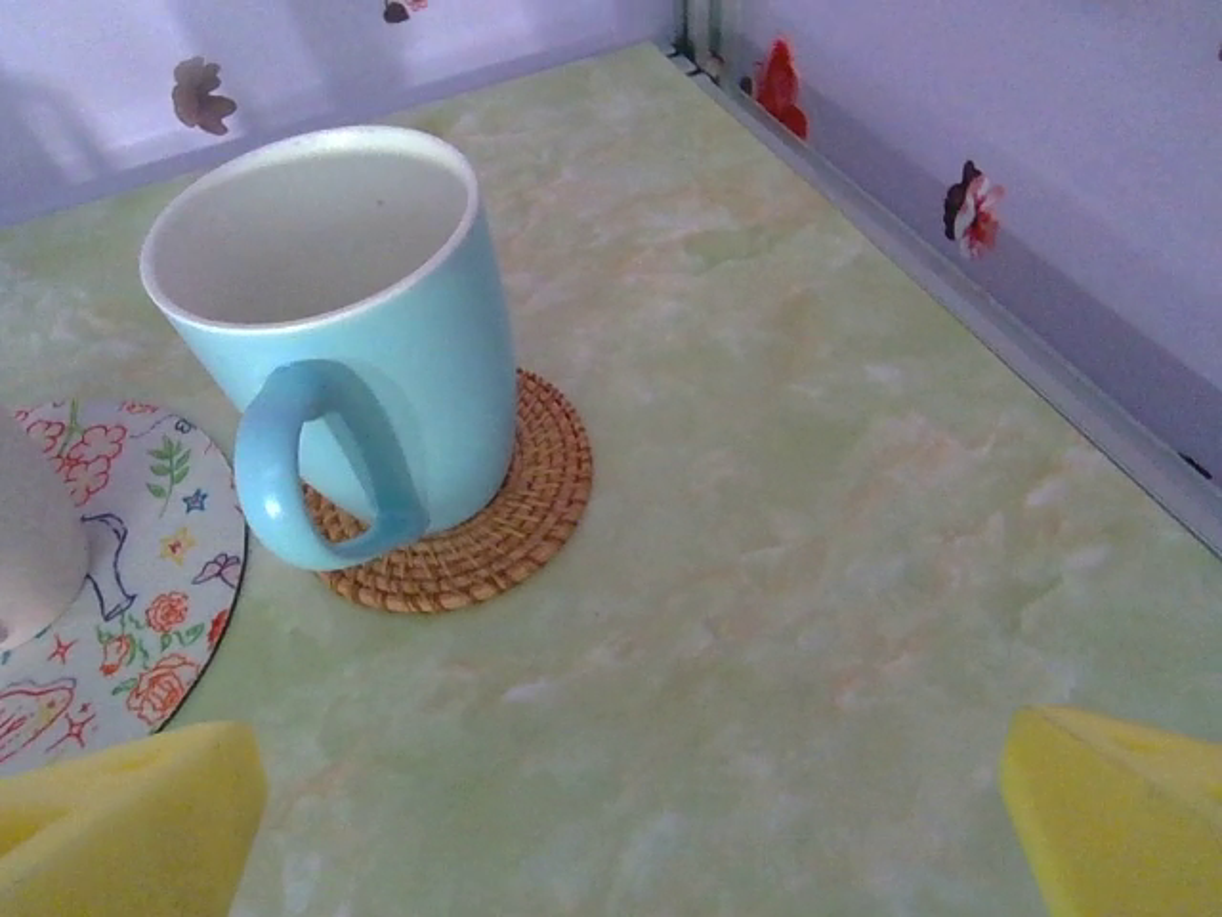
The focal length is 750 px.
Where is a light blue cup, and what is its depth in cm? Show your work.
Position in the image: (325, 272)
Edges: (275, 143), (427, 533)
Size in pixels = sqrt((427 - 275)^2 + (533 - 143)^2) = 419 px
Real size ≈ 11.7 cm
Distance from the camera = focal length * real size / size in pixels = 750 * 11.7 / 419 = 20.9 cm
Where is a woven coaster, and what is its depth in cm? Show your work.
Position in the image: (464, 564)
Edges: (393, 610), (579, 418)
Size in pixels = sqrt((579 - 393)^2 + (610 - 418)^2) = 267 px
Real size ≈ 9.3 cm
Distance from the camera = focal length * real size / size in pixels = 750 * 9.3 / 267 = 26.1 cm
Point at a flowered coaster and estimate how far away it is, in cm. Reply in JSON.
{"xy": [107, 673], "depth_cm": 23.0}
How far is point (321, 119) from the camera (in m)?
0.455
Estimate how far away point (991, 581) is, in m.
0.228
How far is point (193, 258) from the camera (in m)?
0.189
